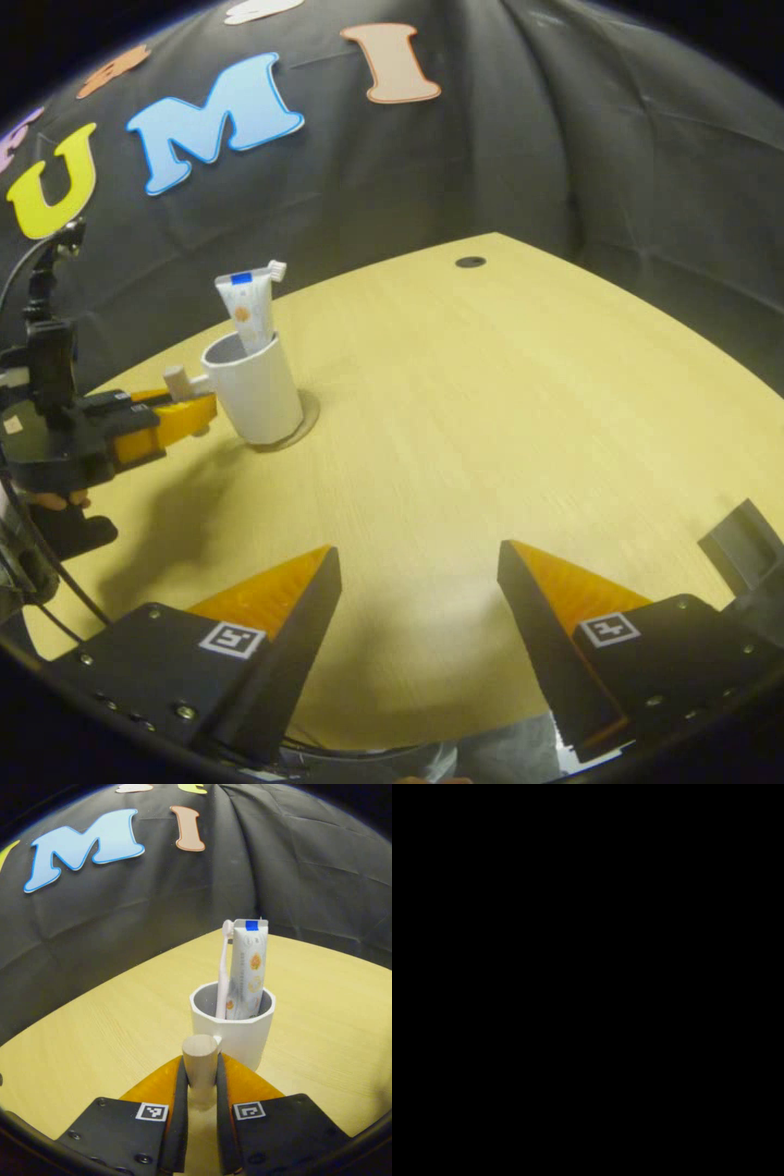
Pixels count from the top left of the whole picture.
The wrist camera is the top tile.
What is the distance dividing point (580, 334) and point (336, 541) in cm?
33.6

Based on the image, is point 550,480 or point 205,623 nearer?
point 205,623

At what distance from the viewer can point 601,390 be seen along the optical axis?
0.282 m

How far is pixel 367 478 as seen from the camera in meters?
0.269

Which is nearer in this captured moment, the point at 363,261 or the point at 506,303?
the point at 506,303

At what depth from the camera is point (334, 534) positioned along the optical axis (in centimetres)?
23.2

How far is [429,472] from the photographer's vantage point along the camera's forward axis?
0.259 meters

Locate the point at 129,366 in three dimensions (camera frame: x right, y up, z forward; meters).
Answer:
(-0.595, 0.084, 0.656)

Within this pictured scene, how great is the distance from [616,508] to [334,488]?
0.209m

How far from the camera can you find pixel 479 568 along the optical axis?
0.190 meters

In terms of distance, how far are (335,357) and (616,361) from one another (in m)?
0.311

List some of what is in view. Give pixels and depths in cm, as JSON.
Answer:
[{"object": "coaster", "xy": [305, 426], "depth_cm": 32.8}]

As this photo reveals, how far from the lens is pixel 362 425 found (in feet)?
1.039

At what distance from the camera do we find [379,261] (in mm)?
675

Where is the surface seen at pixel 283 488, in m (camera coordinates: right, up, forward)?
(-0.091, -0.088, 0.278)

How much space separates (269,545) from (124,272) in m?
0.686

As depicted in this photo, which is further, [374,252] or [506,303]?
[374,252]

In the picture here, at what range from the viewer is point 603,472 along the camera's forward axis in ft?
0.723
